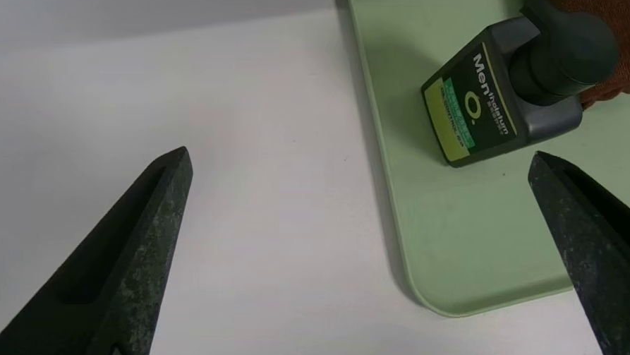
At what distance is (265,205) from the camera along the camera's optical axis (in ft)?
0.989

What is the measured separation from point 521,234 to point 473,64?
139 millimetres

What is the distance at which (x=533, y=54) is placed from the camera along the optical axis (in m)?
0.197

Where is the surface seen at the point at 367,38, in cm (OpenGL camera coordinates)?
(3.8, 9.8, -32.3)

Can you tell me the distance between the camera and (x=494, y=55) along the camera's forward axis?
0.221m

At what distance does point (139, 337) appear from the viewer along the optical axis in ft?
0.287

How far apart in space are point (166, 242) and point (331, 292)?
20.7 cm

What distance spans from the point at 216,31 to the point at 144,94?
0.064m

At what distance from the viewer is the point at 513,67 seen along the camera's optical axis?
8.41 inches

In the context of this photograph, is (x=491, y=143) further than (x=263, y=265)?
No

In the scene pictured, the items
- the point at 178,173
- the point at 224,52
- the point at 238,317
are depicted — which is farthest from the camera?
the point at 224,52

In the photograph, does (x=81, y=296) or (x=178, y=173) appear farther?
(x=178, y=173)

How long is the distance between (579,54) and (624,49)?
0.433ft

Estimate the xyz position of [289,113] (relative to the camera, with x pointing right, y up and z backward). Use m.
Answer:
(-0.017, 0.044, -0.311)

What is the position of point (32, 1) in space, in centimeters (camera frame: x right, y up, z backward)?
(-18.7, 11.6, -30.3)

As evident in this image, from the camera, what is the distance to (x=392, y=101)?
1.043 feet

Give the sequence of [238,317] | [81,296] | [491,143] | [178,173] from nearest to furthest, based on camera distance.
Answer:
1. [81,296]
2. [178,173]
3. [491,143]
4. [238,317]

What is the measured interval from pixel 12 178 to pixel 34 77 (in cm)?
6.6

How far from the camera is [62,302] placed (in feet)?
0.245

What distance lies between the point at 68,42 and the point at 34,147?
72 millimetres

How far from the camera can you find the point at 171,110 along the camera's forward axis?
0.994ft

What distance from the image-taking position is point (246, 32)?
316 millimetres

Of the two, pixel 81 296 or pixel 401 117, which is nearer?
pixel 81 296
